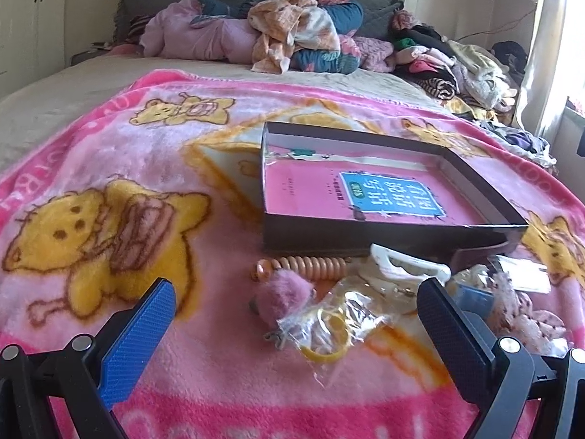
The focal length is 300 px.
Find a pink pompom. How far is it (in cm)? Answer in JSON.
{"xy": [283, 294], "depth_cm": 17.2}
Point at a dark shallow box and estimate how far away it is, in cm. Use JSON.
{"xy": [372, 239], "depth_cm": 23.5}
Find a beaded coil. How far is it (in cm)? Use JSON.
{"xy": [309, 266], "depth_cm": 21.8}
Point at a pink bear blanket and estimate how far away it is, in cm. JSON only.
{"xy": [80, 232], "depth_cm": 22.2}
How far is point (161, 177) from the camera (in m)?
0.32
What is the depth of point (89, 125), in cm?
39.2
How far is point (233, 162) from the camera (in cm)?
36.4
